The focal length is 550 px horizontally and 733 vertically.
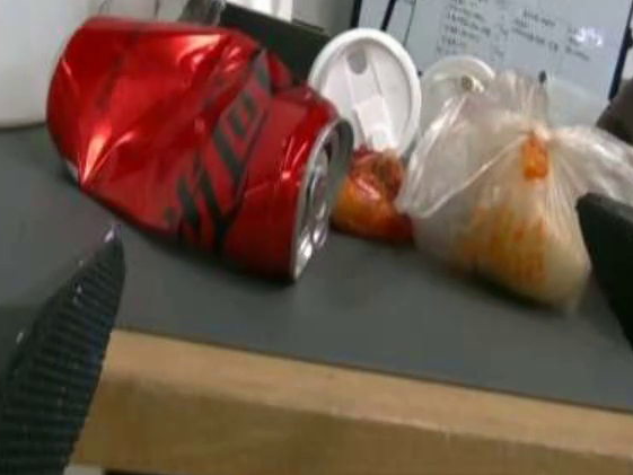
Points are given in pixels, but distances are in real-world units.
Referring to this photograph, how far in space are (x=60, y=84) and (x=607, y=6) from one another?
3100 millimetres

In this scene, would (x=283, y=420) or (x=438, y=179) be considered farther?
(x=438, y=179)

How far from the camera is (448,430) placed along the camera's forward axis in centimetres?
16.8

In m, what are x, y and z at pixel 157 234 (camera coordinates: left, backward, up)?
(0.062, -0.211, 0.001)

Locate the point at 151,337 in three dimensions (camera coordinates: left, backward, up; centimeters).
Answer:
(4.8, -15.8, -2.2)

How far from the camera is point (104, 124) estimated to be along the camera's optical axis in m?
0.23

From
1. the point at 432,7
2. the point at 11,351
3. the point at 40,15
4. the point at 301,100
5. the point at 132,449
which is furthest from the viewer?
the point at 432,7

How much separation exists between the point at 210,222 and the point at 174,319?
0.04 metres

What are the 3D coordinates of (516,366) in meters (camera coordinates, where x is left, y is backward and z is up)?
(-0.075, -0.213, -0.036)

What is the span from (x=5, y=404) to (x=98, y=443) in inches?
2.72

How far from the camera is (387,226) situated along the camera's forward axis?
284 millimetres

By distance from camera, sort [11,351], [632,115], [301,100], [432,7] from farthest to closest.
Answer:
[432,7], [632,115], [301,100], [11,351]

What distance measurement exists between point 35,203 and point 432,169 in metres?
0.15

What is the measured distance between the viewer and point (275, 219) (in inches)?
7.55

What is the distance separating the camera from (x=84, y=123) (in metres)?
0.23

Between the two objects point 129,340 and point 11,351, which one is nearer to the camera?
point 11,351

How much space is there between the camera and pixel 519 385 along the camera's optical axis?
20.1 cm

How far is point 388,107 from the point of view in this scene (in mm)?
402

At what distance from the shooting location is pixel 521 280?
26.0cm

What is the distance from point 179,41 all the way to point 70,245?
0.09 metres

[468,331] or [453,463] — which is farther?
[468,331]

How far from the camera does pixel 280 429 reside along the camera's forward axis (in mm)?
155

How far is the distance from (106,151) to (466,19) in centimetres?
264.0
